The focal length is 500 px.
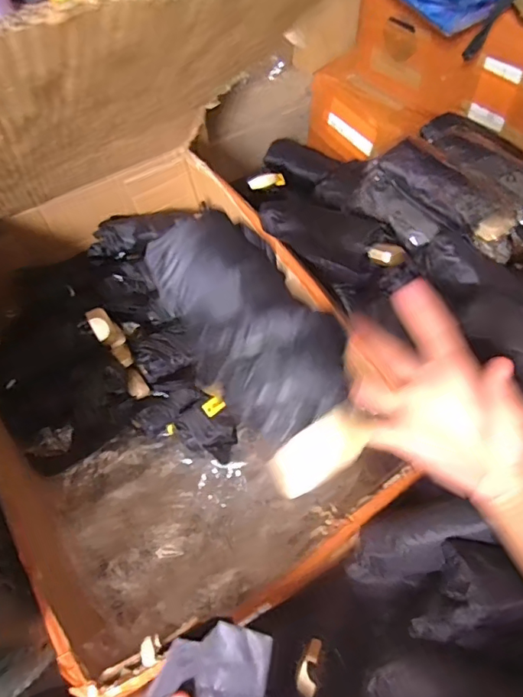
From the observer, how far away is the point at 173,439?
0.67 meters

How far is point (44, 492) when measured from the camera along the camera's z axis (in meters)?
0.61

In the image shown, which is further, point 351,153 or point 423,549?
point 351,153

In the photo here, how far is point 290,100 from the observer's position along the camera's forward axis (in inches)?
39.85

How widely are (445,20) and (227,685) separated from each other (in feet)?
2.17

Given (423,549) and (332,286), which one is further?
(332,286)

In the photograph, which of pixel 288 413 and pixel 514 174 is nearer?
pixel 288 413

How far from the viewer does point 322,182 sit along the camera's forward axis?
67.6cm

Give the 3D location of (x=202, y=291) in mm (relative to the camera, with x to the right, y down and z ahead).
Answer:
(-35, -34, 296)

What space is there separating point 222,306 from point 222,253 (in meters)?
0.03

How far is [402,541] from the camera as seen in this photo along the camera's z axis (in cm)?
41.9

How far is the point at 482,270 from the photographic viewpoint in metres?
0.53

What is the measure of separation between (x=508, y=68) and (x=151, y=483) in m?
0.67

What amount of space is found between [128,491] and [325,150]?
2.072 ft

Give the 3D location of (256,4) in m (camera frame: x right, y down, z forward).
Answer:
(-0.003, -0.190, 0.276)

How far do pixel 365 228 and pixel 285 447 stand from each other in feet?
1.11

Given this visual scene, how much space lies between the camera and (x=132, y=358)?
654 mm

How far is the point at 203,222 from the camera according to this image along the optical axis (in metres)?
0.30

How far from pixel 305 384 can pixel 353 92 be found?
2.146 ft

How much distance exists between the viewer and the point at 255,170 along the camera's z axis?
93.8cm

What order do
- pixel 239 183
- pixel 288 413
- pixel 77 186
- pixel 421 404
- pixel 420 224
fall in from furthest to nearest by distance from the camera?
1. pixel 239 183
2. pixel 77 186
3. pixel 420 224
4. pixel 421 404
5. pixel 288 413

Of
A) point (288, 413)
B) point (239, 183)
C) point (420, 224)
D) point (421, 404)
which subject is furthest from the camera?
point (239, 183)

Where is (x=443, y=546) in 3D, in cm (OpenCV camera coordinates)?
(15.0, 16.4, 41.2)
